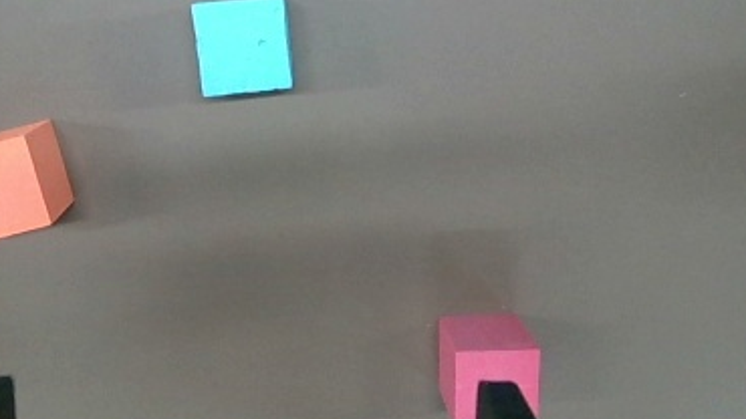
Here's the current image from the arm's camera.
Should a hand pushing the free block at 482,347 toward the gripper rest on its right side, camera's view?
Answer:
Yes
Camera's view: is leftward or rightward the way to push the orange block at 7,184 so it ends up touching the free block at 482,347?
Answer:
Rightward
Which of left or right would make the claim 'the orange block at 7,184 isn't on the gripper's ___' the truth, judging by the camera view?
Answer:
Right
